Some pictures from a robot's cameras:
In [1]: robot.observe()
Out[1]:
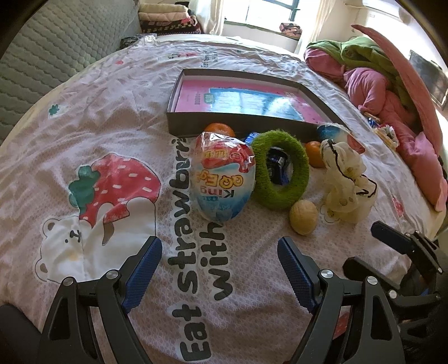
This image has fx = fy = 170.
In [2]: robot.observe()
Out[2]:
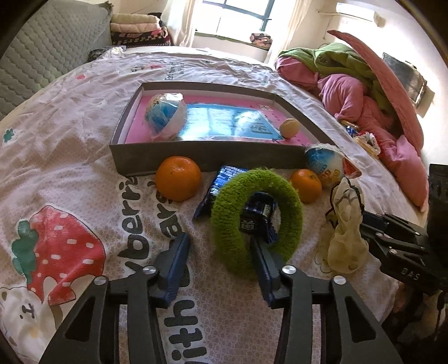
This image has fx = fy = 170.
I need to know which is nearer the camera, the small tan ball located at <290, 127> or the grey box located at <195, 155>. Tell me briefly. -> The grey box, I think.
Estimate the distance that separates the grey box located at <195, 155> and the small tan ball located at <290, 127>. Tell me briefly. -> The distance is about 0.165 metres.
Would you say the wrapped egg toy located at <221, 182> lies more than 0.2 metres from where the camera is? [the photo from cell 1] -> no
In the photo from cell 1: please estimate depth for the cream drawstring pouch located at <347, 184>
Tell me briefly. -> The cream drawstring pouch located at <347, 184> sits about 0.129 metres away.
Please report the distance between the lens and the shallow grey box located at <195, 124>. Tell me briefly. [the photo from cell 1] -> It's roughly 0.203 metres from the lens.
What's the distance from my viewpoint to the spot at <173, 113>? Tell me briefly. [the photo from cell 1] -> It's about 0.188 metres away.
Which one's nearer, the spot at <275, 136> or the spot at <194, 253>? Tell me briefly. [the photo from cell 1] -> The nearer one is the spot at <194, 253>.
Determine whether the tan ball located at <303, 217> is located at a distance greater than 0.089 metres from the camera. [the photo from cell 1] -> yes
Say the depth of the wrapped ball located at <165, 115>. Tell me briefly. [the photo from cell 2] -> Around 0.154 metres.
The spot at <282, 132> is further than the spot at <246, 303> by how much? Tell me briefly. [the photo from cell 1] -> Approximately 0.051 metres.
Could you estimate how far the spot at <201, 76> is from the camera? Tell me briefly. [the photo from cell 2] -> The depth is 0.423 metres.
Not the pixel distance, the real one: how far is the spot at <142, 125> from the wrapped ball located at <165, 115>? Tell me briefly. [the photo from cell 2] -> Best guess: 0.075 metres.
